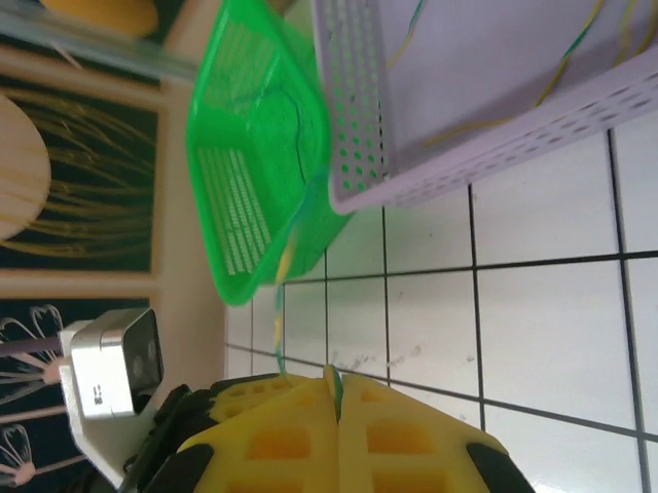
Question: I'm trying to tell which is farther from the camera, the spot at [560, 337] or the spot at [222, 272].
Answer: the spot at [222, 272]

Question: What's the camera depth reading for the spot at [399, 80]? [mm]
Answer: 391 mm

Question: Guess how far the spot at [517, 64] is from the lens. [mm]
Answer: 293 mm

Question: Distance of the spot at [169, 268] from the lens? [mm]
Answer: 750 mm

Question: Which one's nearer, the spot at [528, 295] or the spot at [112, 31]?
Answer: the spot at [528, 295]

